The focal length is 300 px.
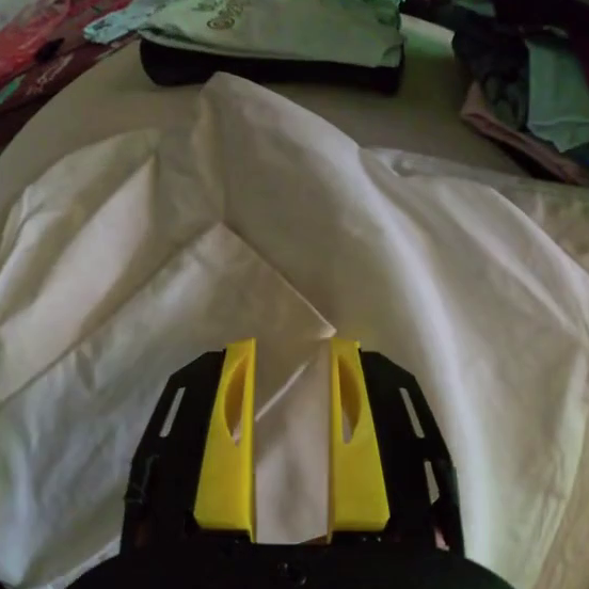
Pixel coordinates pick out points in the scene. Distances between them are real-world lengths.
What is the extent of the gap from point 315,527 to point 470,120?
39.3 centimetres

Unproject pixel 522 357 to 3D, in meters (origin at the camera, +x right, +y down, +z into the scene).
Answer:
(0.173, 0.040, 0.187)

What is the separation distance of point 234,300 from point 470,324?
168 millimetres

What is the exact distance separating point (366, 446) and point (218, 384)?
50mm

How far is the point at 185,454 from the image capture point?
6.8cm

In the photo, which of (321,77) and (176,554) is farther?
(321,77)

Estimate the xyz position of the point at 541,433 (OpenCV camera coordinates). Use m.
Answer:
(0.189, 0.095, 0.166)

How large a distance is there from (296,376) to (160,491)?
0.419 ft

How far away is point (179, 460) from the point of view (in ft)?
0.216

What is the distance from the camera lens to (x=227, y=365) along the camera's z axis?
0.100m

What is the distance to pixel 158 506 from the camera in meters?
0.054

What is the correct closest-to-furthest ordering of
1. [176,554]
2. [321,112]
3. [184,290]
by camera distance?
[176,554] → [184,290] → [321,112]

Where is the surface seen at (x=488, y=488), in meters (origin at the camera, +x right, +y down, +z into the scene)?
(0.136, 0.126, 0.153)

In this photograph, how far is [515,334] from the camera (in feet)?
0.634

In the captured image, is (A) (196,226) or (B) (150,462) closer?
(B) (150,462)

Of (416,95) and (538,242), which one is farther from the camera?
(416,95)

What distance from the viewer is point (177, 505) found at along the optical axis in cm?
5.5

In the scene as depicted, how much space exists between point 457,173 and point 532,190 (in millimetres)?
88

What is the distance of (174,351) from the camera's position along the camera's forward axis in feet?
0.610

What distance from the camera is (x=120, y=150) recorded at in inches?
10.54

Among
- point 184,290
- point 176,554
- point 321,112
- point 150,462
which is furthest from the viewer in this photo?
point 321,112

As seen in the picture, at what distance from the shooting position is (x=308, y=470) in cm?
16.3

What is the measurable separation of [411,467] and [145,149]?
1.071 ft
